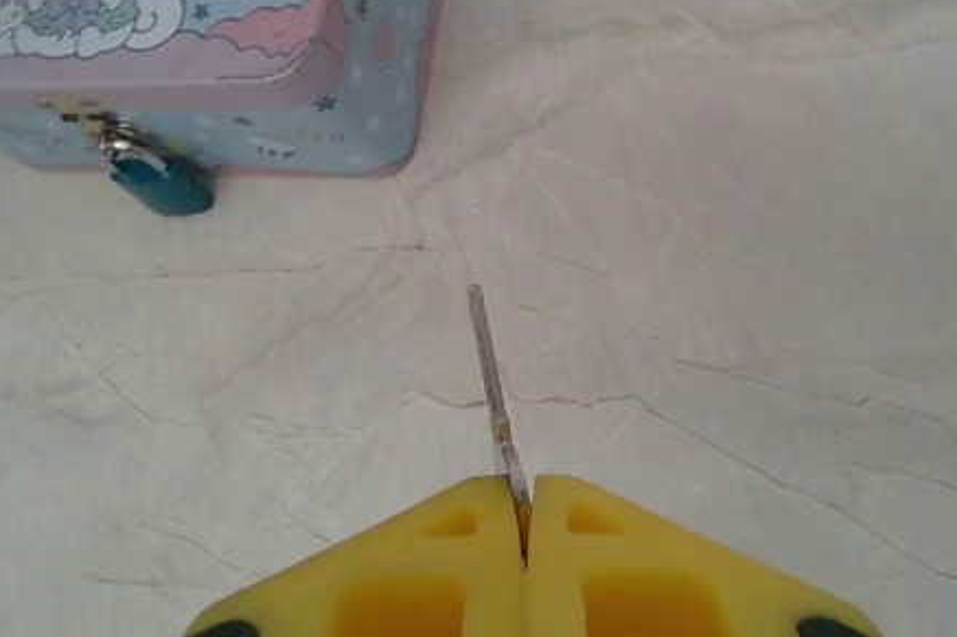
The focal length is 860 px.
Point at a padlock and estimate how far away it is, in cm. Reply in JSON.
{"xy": [165, 182], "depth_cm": 28.7}
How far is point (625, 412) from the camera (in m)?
0.242
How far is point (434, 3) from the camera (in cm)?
30.3
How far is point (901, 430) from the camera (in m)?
0.221
